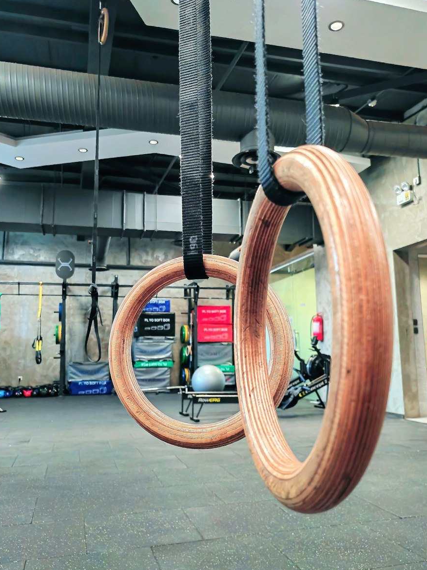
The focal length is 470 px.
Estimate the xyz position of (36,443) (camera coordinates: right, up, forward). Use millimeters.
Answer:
(-1832, -1635, 4844)

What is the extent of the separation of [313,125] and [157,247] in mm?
10781

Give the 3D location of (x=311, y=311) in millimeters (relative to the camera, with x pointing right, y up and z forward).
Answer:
(1908, -505, 9038)

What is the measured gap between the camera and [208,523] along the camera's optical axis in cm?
264

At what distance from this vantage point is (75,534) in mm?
2485

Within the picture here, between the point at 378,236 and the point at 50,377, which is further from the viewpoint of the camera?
the point at 50,377

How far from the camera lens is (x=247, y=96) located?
4.43 meters

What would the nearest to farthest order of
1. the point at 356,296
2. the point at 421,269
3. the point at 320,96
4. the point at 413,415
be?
the point at 356,296 < the point at 320,96 < the point at 413,415 < the point at 421,269

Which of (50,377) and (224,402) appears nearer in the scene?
(224,402)

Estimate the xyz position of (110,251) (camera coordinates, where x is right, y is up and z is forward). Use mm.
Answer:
(-2383, 777, 10797)

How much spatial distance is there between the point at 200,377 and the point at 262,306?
5585mm

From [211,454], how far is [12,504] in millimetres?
1849

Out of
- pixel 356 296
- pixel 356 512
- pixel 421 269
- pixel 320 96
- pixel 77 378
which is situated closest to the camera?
pixel 356 296

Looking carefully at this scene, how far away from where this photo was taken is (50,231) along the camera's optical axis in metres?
7.67

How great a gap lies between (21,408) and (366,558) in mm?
6844

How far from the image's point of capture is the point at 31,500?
3.05m

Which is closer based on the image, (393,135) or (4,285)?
(393,135)

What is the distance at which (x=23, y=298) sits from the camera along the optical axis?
10.1 meters

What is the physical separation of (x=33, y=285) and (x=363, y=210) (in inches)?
423

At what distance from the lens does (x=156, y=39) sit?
4489mm

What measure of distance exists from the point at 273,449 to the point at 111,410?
7.26 m

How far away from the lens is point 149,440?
197 inches

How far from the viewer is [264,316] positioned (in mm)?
636
